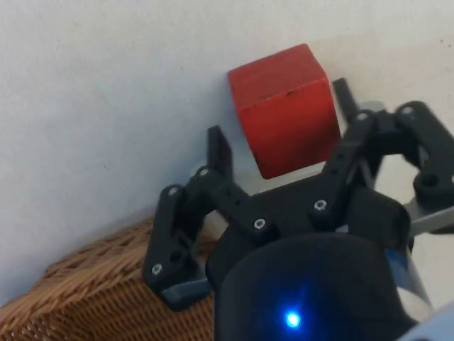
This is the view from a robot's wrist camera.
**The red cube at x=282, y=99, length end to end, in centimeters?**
About 6.8 cm.

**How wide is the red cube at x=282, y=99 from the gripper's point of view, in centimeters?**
4.7 cm

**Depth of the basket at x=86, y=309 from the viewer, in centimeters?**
About 34.9 cm.

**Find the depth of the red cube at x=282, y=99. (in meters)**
The red cube at x=282, y=99 sits about 0.218 m away.

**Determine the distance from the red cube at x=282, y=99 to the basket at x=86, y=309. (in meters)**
Close to 0.241 m.

